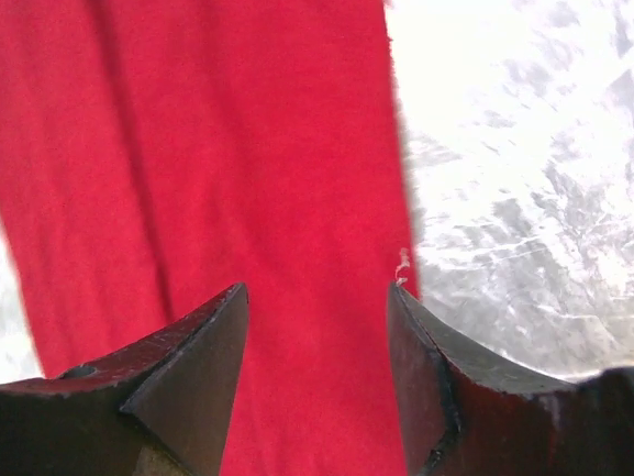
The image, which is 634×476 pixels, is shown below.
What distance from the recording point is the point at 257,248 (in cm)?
24.8

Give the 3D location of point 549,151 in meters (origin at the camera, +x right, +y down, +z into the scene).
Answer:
(0.111, -0.042, 0.202)

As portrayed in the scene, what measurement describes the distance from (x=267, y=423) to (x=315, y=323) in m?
0.077

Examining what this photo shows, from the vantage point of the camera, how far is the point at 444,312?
0.232m

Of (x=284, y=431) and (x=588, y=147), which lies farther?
(x=284, y=431)

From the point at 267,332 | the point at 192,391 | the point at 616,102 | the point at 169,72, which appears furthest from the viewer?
the point at 267,332

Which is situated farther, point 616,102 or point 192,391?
point 616,102

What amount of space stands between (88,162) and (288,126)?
0.130m

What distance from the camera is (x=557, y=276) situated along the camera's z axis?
0.213m

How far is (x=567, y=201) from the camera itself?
8.06 inches

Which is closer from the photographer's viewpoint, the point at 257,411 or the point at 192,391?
the point at 192,391

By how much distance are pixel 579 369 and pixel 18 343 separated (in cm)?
37.1

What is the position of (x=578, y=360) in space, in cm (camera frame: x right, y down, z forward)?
(13.6, 6.4, 21.9)

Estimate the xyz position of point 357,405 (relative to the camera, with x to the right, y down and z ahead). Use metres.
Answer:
(0.024, 0.099, 0.254)

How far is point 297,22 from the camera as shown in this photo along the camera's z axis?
0.213 metres

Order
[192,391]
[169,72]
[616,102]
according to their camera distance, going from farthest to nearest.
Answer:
[169,72]
[616,102]
[192,391]

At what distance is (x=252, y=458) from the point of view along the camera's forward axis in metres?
0.277

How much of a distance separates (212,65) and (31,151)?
0.137m

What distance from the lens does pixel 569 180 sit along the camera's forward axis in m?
0.202

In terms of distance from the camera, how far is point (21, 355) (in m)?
0.322

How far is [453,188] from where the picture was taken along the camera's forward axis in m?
0.218

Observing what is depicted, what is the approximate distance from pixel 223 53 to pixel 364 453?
9.53 inches

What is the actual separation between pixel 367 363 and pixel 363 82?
152 mm
